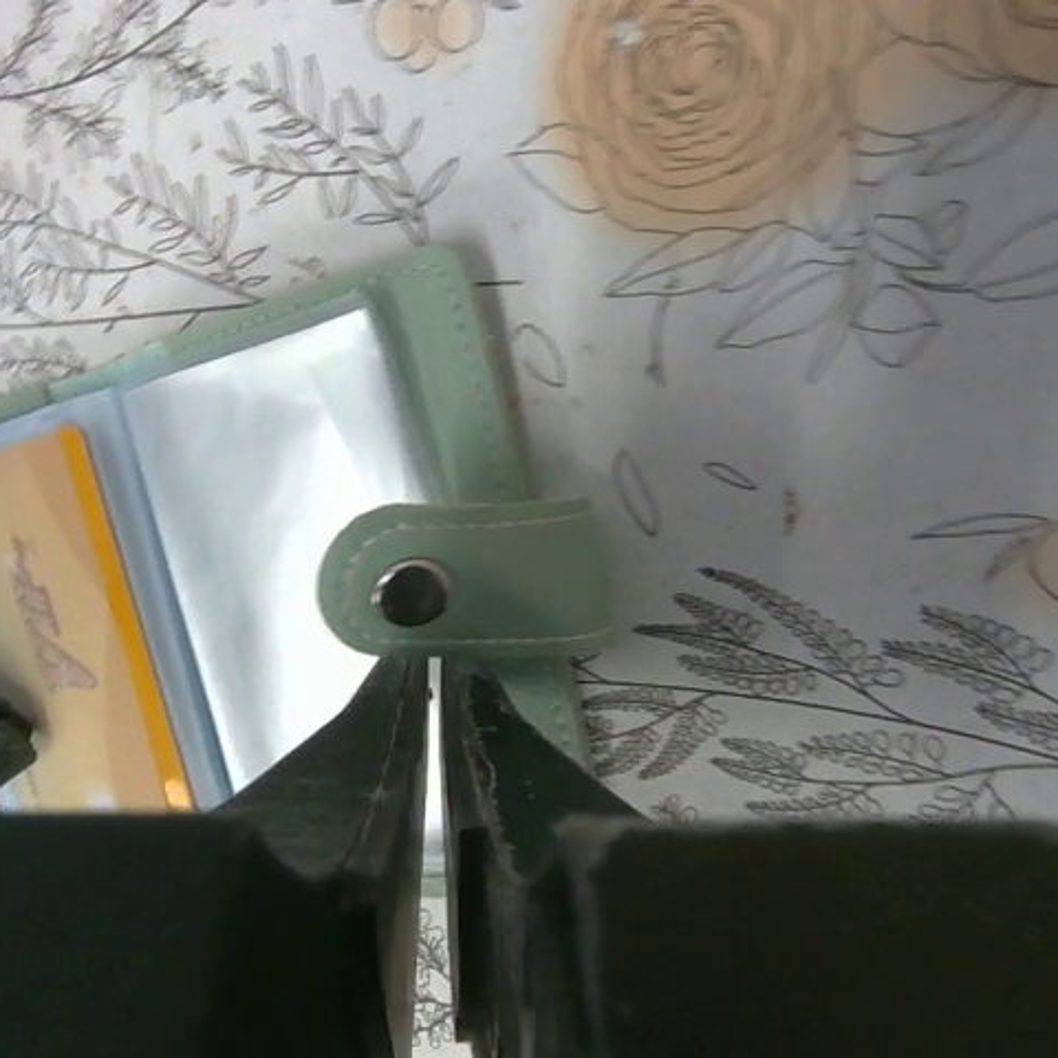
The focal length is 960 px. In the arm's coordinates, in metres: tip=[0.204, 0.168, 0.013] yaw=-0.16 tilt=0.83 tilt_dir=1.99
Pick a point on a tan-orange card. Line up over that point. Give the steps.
Tan-orange card: at (18, 527)
Spot straight below the gripper: (463, 641)
Offset right in the picture ≈ -0.095 m
Offset up in the picture ≈ 0.012 m
Picture right, in the arm's axes = (cos(yaw), sin(yaw)) = (cos(-0.16), sin(-0.16)) = (0.987, -0.159)
Picture up, in the arm's axes = (-sin(yaw), cos(yaw)) = (0.159, 0.987)
Move = offset right × picture right + offset up × picture up = -0.095 × (0.987, -0.159) + 0.012 × (0.159, 0.987) = (-0.092, 0.027) m
Goal = tip + move = (0.204, 0.168) + (-0.092, 0.027) = (0.112, 0.195) m
Length of the move = √((-0.092)² + 0.027²) = 0.096 m
Already lined up (within 0.02 m)? 0.096 ≥ 0.02, so no
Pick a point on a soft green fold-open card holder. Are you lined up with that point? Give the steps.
Soft green fold-open card holder: at (516, 545)
Spot straight below the gripper: (463, 641)
Offset right in the picture ≈ 0.014 m
Offset up in the picture ≈ 0.019 m
Picture right, in the arm's axes = (cos(yaw), sin(yaw)) = (cos(-0.16), sin(-0.16)) = (0.987, -0.159)
Picture up, in the arm's axes = (-sin(yaw), cos(yaw)) = (0.159, 0.987)
Move = offset right × picture right + offset up × picture up = 0.014 × (0.987, -0.159) + 0.019 × (0.159, 0.987) = (0.017, 0.017) m
Goal = tip + move = (0.204, 0.168) + (0.017, 0.017) = (0.221, 0.185) m
Length of the move = √(0.017² + 0.017²) = 0.024 m
Lined up (within 0.02 m)? 0.024 ≥ 0.02, so no
